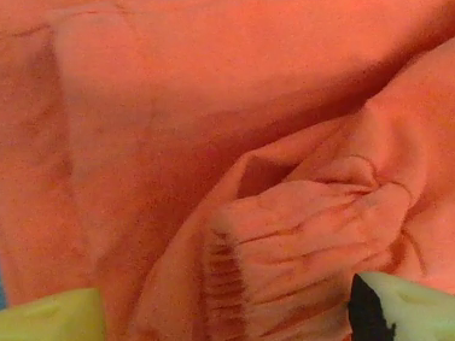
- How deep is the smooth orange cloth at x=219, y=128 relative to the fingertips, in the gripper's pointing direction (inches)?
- It's 1.6 inches.
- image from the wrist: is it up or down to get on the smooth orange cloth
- Should be up.
